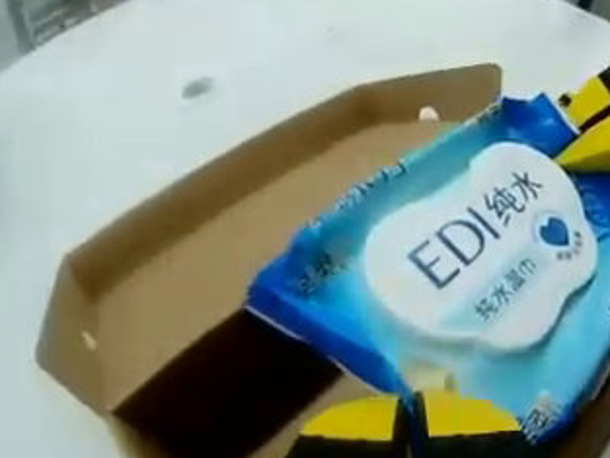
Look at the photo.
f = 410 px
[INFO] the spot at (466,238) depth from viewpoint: 14.4 centimetres.
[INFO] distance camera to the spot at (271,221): 26.3 centimetres.
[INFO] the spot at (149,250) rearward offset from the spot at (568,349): 18.2 centimetres.
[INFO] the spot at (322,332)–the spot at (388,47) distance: 47.1 centimetres.
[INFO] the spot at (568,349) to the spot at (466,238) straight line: 5.8 centimetres.
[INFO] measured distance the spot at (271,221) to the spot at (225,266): 4.7 centimetres.
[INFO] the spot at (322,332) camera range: 12.7 centimetres.
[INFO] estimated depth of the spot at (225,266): 23.3 centimetres.
